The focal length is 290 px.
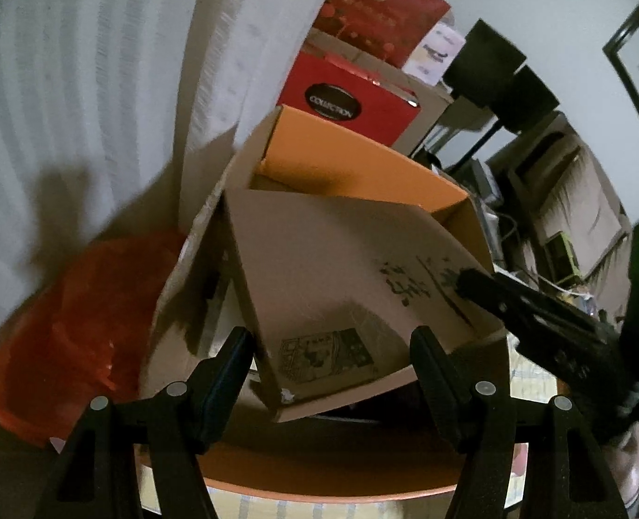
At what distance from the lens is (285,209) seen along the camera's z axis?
18.1cm

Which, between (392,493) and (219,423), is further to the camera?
(392,493)

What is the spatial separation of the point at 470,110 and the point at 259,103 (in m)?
0.891

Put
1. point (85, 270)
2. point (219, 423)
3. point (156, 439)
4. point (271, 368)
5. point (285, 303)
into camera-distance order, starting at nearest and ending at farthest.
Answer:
point (156, 439), point (219, 423), point (271, 368), point (285, 303), point (85, 270)

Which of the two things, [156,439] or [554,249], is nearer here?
[156,439]

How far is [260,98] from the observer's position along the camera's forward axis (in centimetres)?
38.6

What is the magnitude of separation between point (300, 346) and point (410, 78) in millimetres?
634

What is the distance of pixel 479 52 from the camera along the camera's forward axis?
1.622 ft

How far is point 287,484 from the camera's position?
0.115 m

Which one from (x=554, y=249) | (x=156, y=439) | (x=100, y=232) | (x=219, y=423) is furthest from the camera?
(x=554, y=249)

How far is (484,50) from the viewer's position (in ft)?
1.583

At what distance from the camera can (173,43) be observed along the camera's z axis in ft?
0.566

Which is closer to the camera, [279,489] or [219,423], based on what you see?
[219,423]

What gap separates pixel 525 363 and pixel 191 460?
1.577 feet

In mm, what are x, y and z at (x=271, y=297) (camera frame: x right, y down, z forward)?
(-21, 17, 124)

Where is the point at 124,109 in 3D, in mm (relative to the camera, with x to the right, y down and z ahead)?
(-185, -139, 197)

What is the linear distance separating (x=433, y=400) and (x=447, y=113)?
1.134 meters

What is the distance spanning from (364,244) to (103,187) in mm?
316

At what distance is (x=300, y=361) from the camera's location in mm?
105

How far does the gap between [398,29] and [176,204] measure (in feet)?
1.810

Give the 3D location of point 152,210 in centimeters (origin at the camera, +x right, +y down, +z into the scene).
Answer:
(-23.5, -6.7, 35.0)

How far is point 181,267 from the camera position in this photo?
142 mm

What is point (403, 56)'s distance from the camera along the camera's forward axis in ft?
1.645
